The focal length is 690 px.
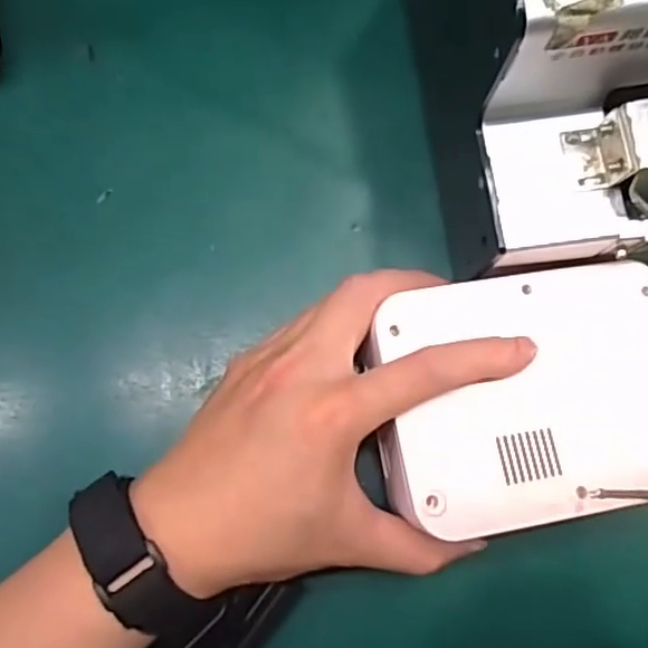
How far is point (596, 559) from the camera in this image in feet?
1.056

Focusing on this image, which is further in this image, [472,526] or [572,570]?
[572,570]

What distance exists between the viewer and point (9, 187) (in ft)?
1.116

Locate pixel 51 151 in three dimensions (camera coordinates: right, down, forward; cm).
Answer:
(-14.2, -9.0, 34.7)

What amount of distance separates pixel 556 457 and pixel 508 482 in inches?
0.88

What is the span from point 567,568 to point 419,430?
0.372 feet

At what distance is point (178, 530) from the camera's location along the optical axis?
26.1 cm

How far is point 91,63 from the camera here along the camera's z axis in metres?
0.361

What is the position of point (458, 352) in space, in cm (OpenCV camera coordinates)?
(5.1, 1.0, 26.6)

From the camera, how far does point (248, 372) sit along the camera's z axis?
28.1 cm

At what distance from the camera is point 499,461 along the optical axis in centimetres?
27.4

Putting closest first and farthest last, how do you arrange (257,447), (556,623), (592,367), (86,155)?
(257,447), (592,367), (556,623), (86,155)

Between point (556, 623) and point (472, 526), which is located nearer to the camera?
point (472, 526)

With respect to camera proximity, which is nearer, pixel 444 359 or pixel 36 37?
pixel 444 359

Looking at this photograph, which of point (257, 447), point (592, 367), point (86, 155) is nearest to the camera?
point (257, 447)

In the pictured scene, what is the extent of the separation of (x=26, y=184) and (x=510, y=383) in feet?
0.832

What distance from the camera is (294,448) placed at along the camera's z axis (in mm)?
256

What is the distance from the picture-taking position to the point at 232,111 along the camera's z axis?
366mm

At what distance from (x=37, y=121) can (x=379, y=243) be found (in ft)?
0.625

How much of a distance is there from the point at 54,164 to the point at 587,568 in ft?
1.062

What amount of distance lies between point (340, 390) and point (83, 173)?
0.628 feet

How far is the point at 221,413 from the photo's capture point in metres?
0.273

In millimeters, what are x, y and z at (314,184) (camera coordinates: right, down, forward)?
(-5, -74, 357)
